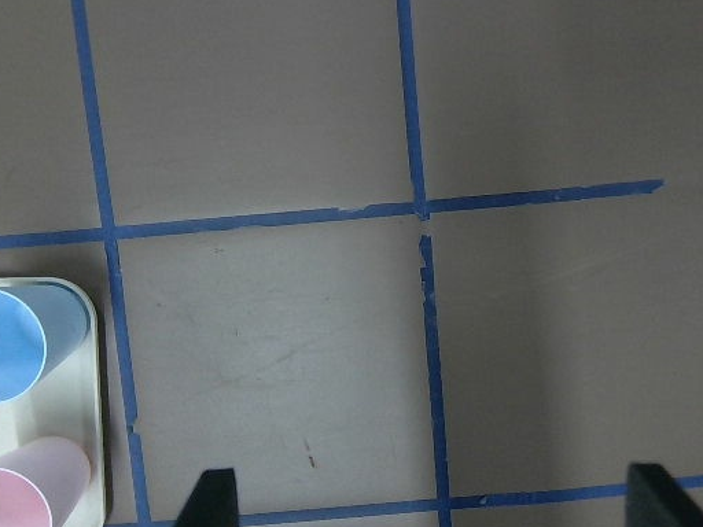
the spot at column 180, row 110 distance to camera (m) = 0.486
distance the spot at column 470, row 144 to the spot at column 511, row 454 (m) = 0.249
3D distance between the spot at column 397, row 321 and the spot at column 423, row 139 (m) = 0.143
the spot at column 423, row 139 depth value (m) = 0.481
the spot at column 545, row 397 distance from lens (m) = 0.502
